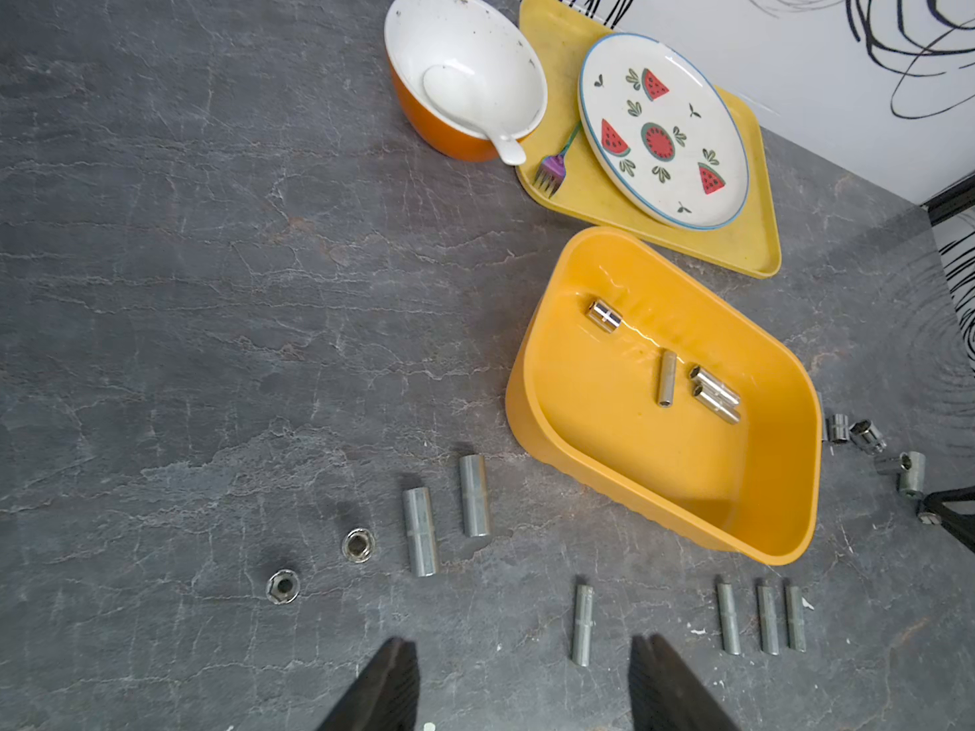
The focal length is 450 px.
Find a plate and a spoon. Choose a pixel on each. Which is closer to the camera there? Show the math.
Plate: at (661, 131), depth ≈ 45.0 cm
Spoon: at (454, 92), depth ≈ 35.0 cm
Comparison: 35.0 < 45.0
Answer: spoon
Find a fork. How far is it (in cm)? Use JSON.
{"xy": [550, 172], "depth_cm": 37.9}
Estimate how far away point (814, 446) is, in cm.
34.5
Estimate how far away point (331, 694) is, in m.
0.235
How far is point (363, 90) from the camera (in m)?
0.335
